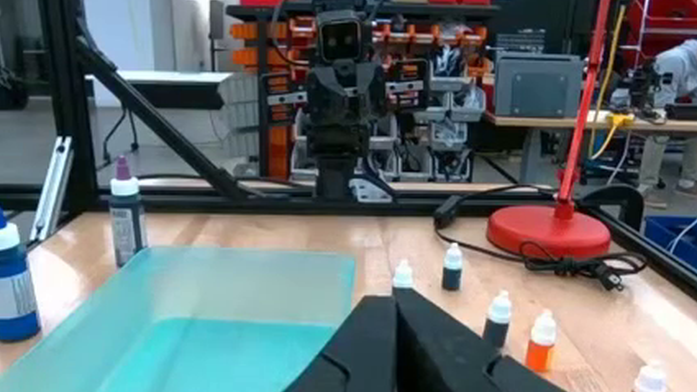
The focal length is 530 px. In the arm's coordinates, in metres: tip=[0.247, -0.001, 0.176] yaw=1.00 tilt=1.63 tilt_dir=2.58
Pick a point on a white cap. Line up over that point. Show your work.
White cap: at (499, 314)
Spot straight below the gripper: below the picture
Gap right in the picture ≈ 0.120 m
Gap up in the picture ≈ 0.293 m
Picture right, in the arm's axes = (cos(yaw), sin(yaw)) = (cos(1.00), sin(1.00)) = (0.540, 0.841)
Picture up, in the arm's axes = (-sin(yaw), cos(yaw)) = (-0.841, 0.540)
Move = gap right × picture right + gap up × picture up = 0.120 × (0.540, 0.841) + 0.293 × (-0.841, 0.540) = (-0.182, 0.259) m
New position = tip + move = (0.247, -0.001) + (-0.182, 0.259) = (0.065, 0.258) m
Length of the move = √((-0.182)² + 0.259²) = 0.317 m
Lined up before moving (within 0.02 m)? 0.317 ≥ 0.02, so no
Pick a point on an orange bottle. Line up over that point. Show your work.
Orange bottle: at (543, 330)
Spot straight below the gripper: below the picture
Gap right in the picture ≈ 0.146 m
Gap up in the picture ≈ 0.264 m
Picture right, in the arm's axes = (cos(yaw), sin(yaw)) = (cos(1.00), sin(1.00)) = (0.540, 0.841)
Picture up, in the arm's axes = (-sin(yaw), cos(yaw)) = (-0.841, 0.540)
Move = gap right × picture right + gap up × picture up = 0.146 × (0.540, 0.841) + 0.264 × (-0.841, 0.540) = (-0.143, 0.265) m
New position = tip + move = (0.247, -0.001) + (-0.143, 0.265) = (0.104, 0.264) m
Length of the move = √((-0.143)² + 0.265²) = 0.301 m
Lined up before moving (within 0.02 m)? 0.301 ≥ 0.02, so no
